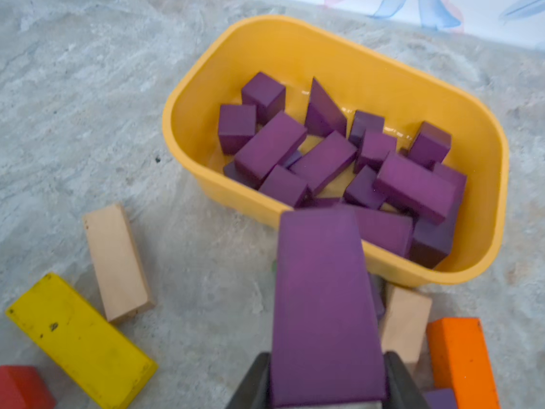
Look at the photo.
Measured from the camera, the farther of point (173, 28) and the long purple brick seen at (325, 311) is point (173, 28).
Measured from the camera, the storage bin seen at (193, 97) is 0.25 metres away.
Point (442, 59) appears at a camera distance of 0.35 metres.
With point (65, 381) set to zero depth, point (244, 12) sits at 0.14 metres.
